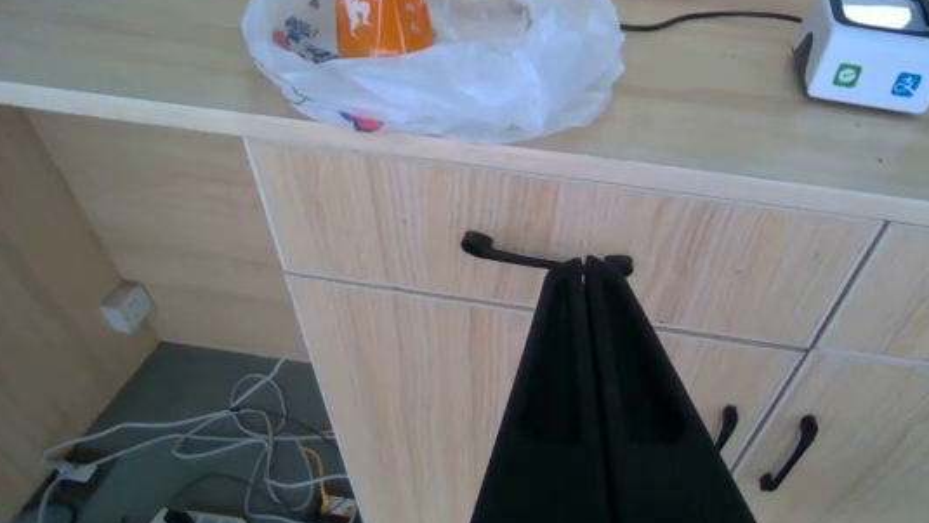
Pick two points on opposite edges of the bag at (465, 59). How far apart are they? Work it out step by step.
Physical size ~ 22.8 cm
Edges: (254, 59), (620, 59)
Size in pixels = 620 - 254 = 366 px
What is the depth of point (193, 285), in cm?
125.1
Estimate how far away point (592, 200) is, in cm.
41.0
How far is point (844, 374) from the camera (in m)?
0.503
